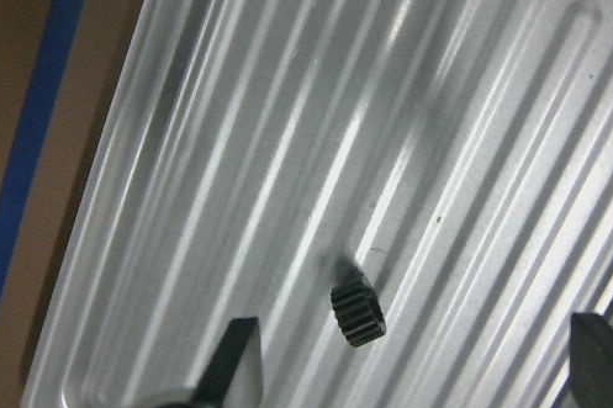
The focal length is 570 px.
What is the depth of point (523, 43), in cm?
18.9
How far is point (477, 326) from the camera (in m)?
0.211
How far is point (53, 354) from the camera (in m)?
0.205
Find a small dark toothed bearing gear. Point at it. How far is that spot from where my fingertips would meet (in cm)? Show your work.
Where the fingertips would meet: at (412, 334), depth ≈ 16.0 cm
Small dark toothed bearing gear: at (355, 301), depth ≈ 19.0 cm
Forward = object depth - fingertip depth = 19.0 - 16.0 = 3.0 cm
Right of the fingertips ≈ -1.6 cm
Down from the fingertips ≈ 0.0 cm
Straight-line distance = √(forward² + right² + down²) = √(3.0² + (-1.6)² + 0.0²) = 3.4 cm
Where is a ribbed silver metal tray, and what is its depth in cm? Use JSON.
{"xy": [418, 63], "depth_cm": 19.0}
